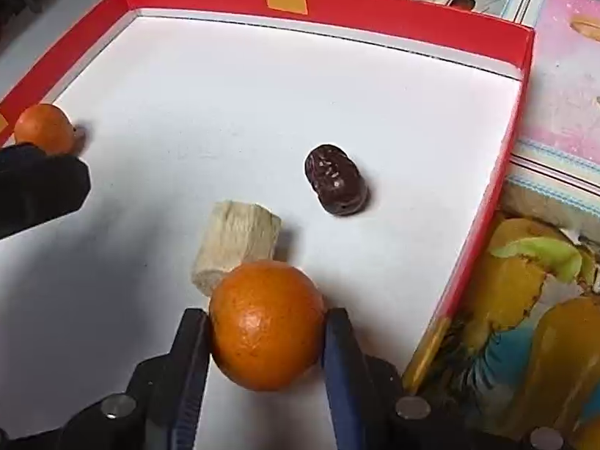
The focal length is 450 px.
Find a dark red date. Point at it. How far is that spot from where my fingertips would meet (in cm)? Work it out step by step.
Where the fingertips would meet: pixel (265, 334), depth ≈ 12.9 cm
Dark red date: pixel (335, 180), depth ≈ 14.8 cm
Ahead = object depth - fingertip depth = 14.8 - 12.9 = 1.9 cm
Right of the fingertips ≈ 2.3 cm
Down from the fingertips ≈ -4.6 cm
Distance = sqrt(ahead^2 + right^2 + down^2) = sqrt(1.9^2 + 2.3^2 + (-4.6)^2) = 5.5 cm
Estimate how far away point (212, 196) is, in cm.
17.8
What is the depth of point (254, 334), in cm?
10.8
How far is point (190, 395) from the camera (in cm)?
9.0
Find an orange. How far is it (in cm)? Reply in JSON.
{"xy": [268, 325], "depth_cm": 10.8}
